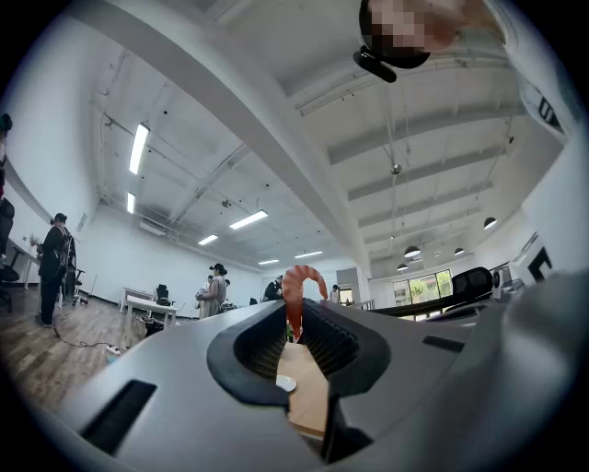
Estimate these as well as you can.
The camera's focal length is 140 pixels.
Point (342, 180) has a depth from the camera of 11 feet.
Point (399, 218) has a depth from the camera of 14 feet.
Point (202, 159) has a depth from the camera of 8 feet.
Point (282, 198) has a depth from the camera of 13 feet.
